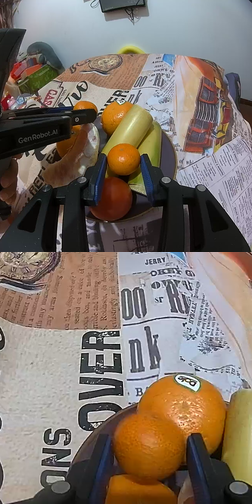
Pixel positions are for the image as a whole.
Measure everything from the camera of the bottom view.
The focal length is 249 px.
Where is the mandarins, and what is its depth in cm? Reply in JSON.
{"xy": [149, 446], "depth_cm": 10.6}
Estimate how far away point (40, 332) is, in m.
0.25
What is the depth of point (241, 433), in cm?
14.3
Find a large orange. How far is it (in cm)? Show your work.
Pixel: (184, 410)
Edge pixels: (153, 383), (223, 429)
Apparent size = √((223 − 153)² + (429 − 383)²) = 84 px
Actual size ≈ 5.8 cm
Distance from the camera = focal length × actual size ÷ apparent size = 249 × 5.8 ÷ 84 = 17.2 cm
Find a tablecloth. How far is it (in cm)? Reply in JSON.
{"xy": [22, 368], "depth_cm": 21.6}
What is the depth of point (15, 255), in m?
0.30
